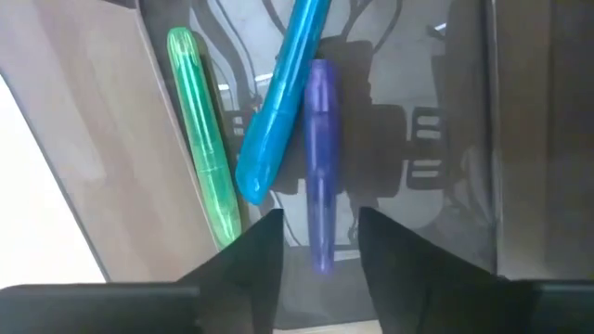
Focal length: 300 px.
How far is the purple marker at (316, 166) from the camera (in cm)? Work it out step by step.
Physical size ~ 1.2 cm
Edge pixels: (305, 166), (338, 166)
Apparent size = 338 - 305 = 33 px
Distance = focal length * physical size / apparent size = 300 * 1.2 / 33 = 10.9 cm
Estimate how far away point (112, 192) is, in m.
0.138
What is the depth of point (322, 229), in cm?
11.5
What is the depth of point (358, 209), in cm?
12.9
